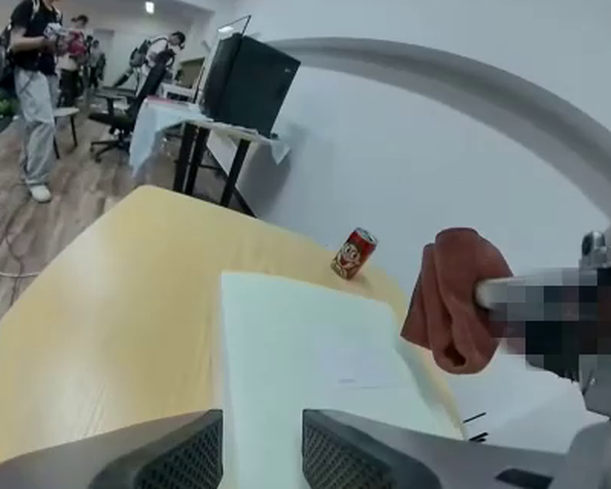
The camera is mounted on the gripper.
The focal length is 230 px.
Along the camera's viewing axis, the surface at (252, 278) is 0.22 meters out.
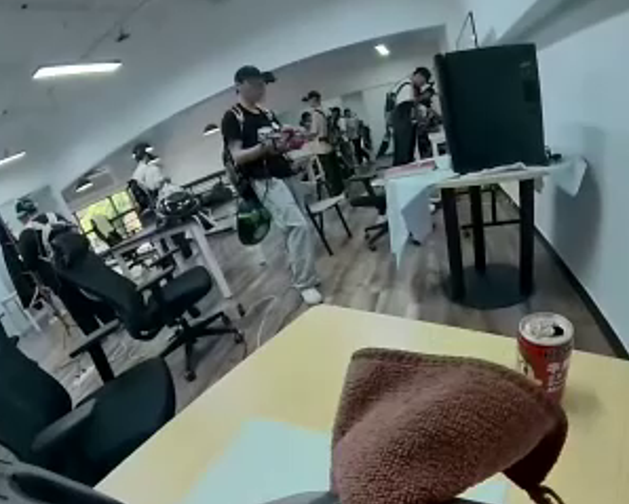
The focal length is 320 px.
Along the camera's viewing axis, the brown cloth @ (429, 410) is 0.08 meters out.
